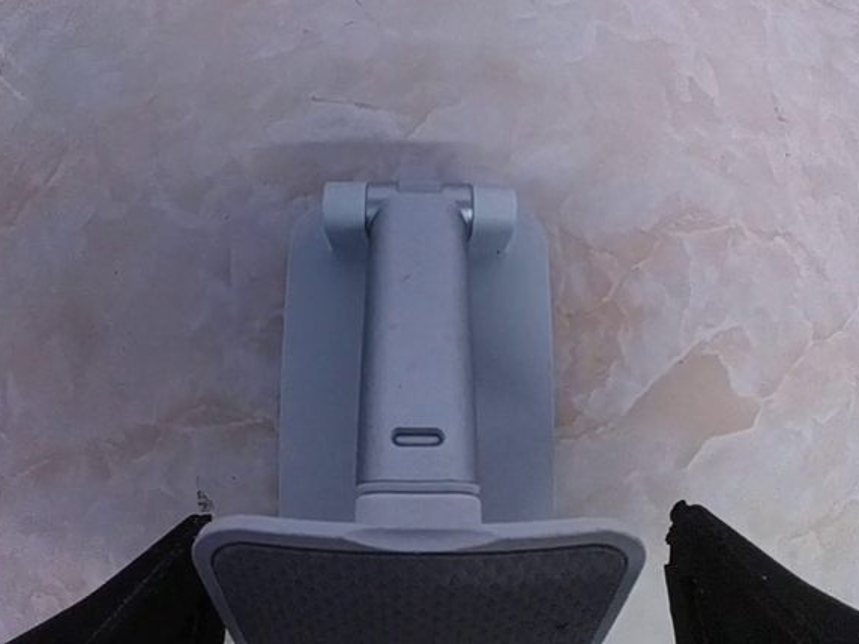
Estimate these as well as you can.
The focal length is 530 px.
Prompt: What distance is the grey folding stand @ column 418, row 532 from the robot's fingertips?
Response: It measures 0.038 m.

